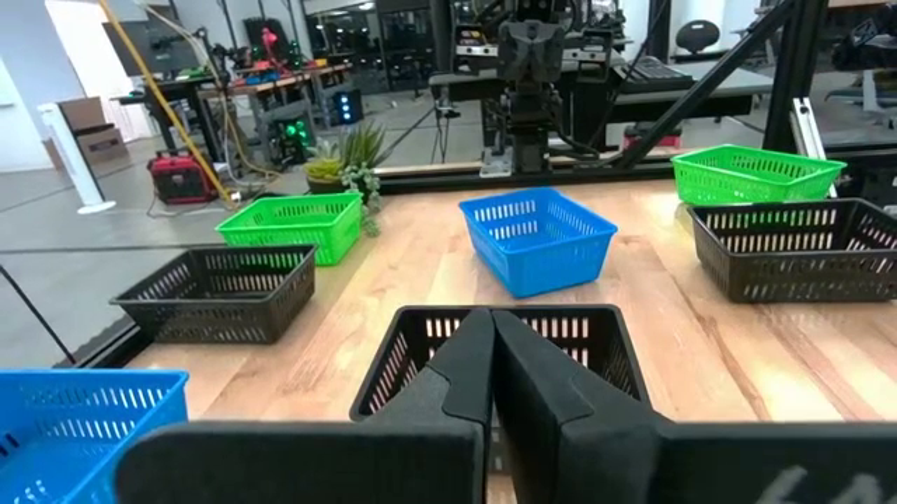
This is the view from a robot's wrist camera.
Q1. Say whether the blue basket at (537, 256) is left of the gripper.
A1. No.

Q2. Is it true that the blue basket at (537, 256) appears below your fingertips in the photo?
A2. No.

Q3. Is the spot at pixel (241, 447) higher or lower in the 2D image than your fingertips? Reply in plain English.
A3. The spot at pixel (241, 447) is lower in the 2D image.

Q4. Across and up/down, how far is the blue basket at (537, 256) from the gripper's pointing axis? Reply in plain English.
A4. In the gripper frame, pointing the fingers straight at the blue basket at (537, 256) calls for a shift of 0.064 m right and 0.083 m down.

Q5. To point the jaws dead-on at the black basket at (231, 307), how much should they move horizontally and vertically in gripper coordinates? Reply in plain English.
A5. In the tool frame, pointing the fingers straight at the black basket at (231, 307) calls for a shift of 0.187 m left and 0.106 m down.

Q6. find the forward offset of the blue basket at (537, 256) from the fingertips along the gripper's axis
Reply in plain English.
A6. The fingertips would come level with the blue basket at (537, 256) after a forward move of 0.284 m.

